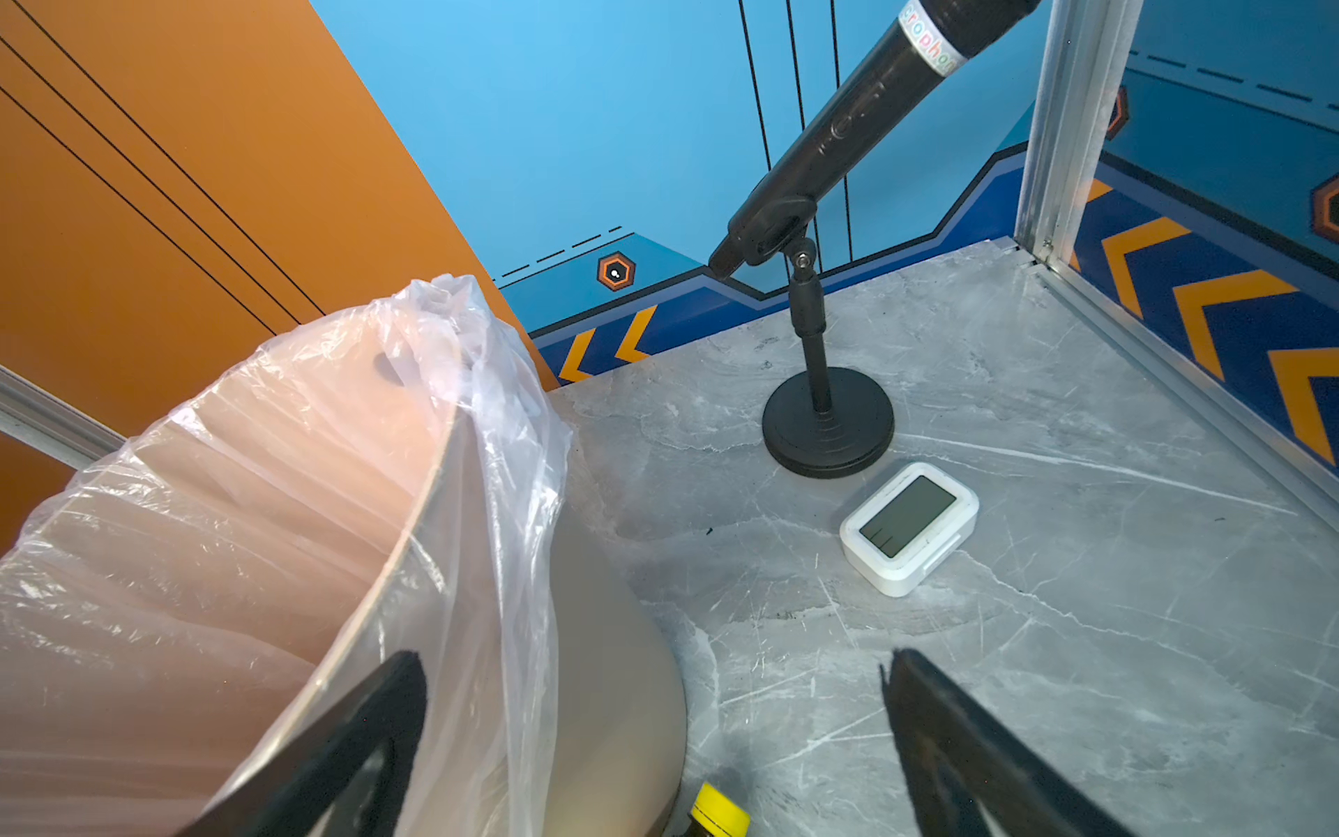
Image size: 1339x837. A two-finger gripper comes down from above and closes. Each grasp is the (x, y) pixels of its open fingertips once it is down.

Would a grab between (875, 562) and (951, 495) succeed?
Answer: No

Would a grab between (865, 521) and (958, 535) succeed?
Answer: No

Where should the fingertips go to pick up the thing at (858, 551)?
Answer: [[847, 508], [952, 589]]

